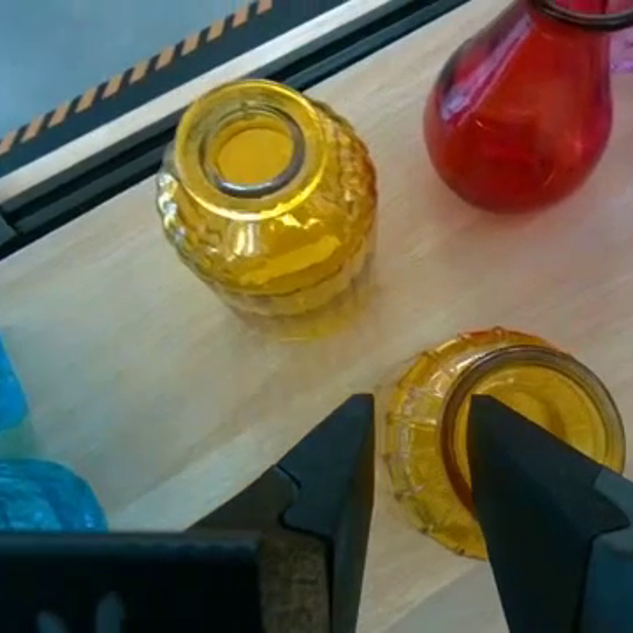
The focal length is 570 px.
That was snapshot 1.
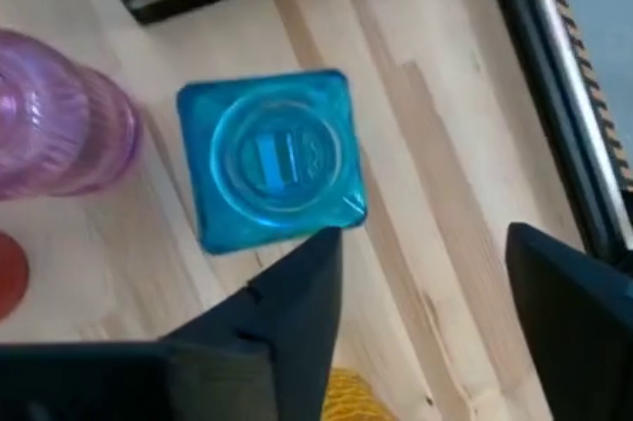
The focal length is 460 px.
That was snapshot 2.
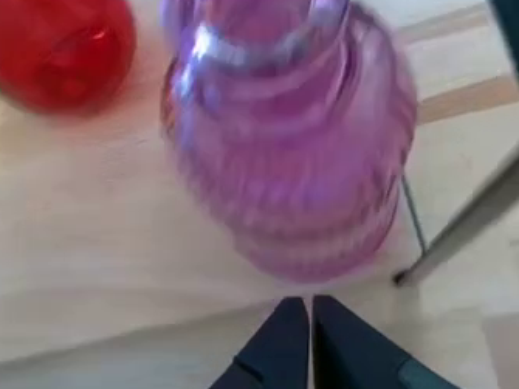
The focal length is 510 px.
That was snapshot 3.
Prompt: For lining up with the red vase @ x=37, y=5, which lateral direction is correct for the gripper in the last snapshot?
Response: Left.

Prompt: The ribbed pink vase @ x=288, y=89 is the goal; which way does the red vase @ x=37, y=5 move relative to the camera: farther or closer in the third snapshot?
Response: Closer.

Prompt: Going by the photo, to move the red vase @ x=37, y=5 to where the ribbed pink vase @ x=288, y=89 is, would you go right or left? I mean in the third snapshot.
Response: Right.

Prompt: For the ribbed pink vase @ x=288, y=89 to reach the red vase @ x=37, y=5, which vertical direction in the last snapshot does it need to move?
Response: Up.

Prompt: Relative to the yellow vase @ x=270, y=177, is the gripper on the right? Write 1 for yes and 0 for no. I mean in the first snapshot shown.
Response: 1

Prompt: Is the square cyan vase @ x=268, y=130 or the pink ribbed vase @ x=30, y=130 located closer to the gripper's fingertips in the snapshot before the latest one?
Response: The square cyan vase.

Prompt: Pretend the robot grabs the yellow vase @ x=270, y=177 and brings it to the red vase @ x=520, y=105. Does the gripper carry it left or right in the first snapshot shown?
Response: Right.

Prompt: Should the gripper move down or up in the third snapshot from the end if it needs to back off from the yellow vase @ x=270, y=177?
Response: Down.

